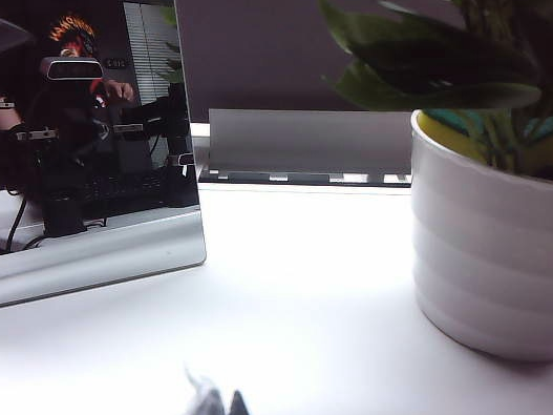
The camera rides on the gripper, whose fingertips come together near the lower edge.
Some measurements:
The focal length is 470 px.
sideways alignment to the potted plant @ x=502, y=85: Right 9.8 cm
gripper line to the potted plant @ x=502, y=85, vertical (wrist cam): Up 3.5 cm
